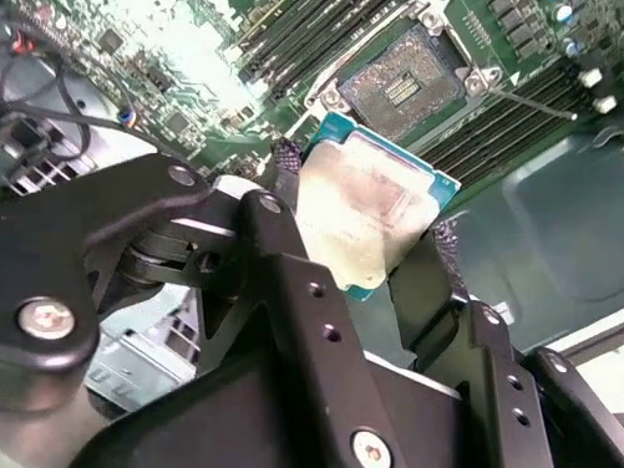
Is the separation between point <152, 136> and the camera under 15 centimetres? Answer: No.
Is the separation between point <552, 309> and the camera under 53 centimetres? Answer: Yes.
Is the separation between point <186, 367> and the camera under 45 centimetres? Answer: Yes.
